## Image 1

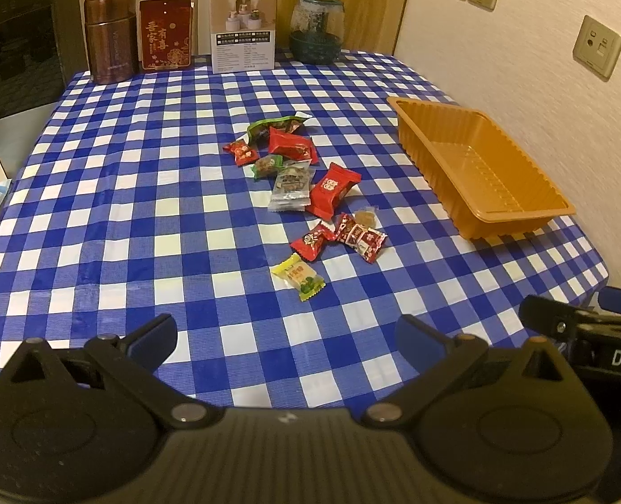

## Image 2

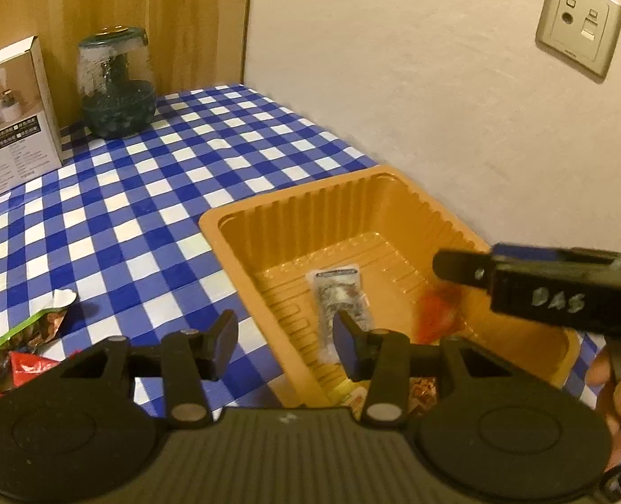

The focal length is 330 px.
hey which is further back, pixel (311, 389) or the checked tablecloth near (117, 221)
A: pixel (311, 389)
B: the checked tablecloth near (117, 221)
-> B
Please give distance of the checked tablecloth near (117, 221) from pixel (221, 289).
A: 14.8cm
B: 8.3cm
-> A
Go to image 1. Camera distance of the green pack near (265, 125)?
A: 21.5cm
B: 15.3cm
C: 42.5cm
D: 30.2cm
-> C
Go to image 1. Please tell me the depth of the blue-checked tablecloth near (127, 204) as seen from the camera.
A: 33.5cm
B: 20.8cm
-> A
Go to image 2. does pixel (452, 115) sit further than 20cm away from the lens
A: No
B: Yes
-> B
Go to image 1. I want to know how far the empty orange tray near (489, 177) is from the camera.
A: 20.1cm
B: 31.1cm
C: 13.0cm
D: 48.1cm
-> D
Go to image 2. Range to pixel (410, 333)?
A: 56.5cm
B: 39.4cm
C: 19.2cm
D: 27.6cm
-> D
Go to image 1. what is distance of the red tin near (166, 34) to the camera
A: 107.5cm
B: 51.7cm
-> B
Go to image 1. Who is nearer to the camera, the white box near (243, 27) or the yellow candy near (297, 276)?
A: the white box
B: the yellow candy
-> B
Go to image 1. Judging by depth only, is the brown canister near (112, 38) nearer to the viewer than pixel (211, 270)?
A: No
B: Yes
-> A
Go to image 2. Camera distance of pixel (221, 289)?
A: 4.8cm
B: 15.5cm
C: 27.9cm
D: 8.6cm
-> C
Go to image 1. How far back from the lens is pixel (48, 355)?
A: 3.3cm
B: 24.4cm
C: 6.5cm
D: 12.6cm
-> C
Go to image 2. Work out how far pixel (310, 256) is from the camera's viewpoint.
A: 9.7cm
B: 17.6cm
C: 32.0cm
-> C
